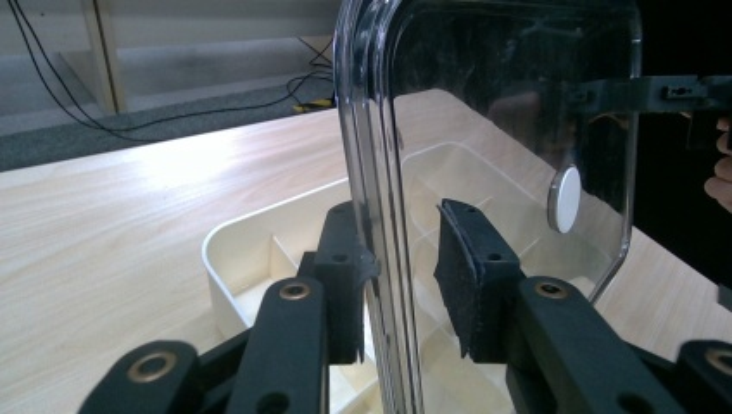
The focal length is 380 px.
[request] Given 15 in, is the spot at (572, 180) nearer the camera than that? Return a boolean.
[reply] True
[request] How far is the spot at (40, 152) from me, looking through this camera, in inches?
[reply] 45.3 in
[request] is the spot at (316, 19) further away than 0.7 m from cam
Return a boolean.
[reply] True
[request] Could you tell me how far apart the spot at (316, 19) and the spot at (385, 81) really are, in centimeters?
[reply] 186.2 cm
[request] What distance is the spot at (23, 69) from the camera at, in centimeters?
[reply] 121.8 cm
